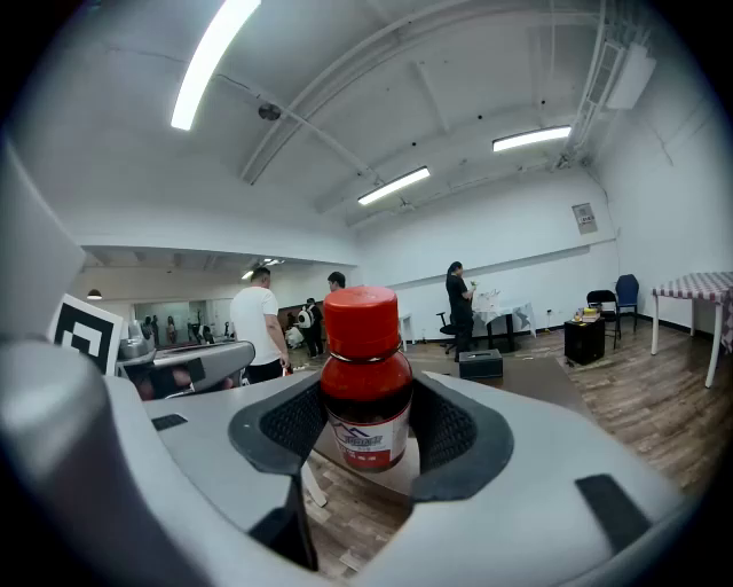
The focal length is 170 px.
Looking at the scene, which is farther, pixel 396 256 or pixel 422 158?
pixel 396 256

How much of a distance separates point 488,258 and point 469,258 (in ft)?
1.341

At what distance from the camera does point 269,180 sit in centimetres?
274.5

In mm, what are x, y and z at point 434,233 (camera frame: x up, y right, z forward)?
(1293, 1543, 3762)

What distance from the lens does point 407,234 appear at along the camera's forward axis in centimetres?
414.2

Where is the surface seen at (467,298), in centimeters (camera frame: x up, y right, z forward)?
(-15.1, 159.7, 254.6)

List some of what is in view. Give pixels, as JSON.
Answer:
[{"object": "small bottle", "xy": [364, 385]}]

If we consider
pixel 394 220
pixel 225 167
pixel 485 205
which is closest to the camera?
pixel 225 167

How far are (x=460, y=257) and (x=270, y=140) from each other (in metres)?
4.100

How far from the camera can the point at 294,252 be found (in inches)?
125.45

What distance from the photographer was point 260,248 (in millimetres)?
2608

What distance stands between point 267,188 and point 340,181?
145.7 centimetres

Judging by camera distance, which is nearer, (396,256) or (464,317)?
(464,317)

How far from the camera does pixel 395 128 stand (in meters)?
2.091

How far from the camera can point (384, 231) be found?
4502 millimetres

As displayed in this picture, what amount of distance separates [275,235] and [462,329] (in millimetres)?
3638

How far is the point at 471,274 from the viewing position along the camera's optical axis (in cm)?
341.4

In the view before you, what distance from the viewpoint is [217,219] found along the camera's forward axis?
6.643 feet
